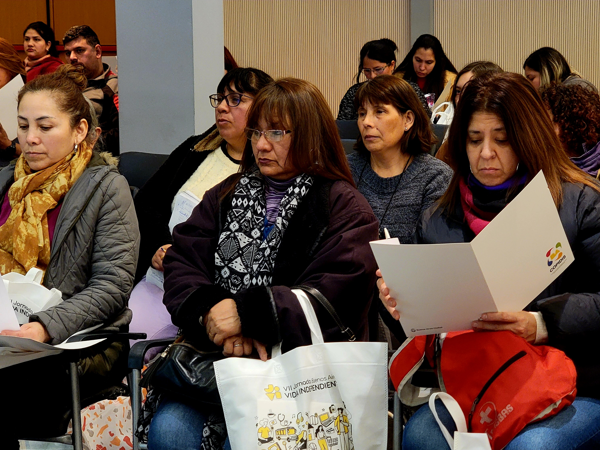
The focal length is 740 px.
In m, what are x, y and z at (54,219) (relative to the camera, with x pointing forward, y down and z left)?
(2.51, -0.02, 0.83)

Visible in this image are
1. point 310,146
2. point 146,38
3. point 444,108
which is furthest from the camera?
point 444,108

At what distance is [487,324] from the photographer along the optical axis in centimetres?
171

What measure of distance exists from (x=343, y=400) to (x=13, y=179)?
156 centimetres

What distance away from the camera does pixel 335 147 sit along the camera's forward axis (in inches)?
90.5

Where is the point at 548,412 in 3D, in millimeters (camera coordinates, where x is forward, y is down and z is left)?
(1656, 421, -557)

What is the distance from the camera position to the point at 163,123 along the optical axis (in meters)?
3.83

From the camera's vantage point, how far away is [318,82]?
8.80m

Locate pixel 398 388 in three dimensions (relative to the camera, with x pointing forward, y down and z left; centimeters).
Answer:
(187, 41, -25)

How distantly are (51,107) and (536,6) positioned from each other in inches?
265

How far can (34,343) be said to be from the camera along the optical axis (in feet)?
6.59

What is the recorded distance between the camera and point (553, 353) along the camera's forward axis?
1.68 metres

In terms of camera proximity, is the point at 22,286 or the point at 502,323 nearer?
the point at 502,323

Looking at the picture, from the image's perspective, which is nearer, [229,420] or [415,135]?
[229,420]

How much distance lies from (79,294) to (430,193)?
1.43 metres

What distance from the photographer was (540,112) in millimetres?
1921

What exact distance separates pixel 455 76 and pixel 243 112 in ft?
8.99

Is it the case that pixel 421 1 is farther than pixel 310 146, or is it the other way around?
pixel 421 1

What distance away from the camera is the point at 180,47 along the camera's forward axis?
373 centimetres

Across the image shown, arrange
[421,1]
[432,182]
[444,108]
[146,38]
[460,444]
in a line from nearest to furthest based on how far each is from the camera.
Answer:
1. [460,444]
2. [432,182]
3. [146,38]
4. [444,108]
5. [421,1]

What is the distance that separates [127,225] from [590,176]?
1443mm

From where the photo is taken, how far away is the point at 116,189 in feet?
8.19

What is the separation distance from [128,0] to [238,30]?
5.19 meters
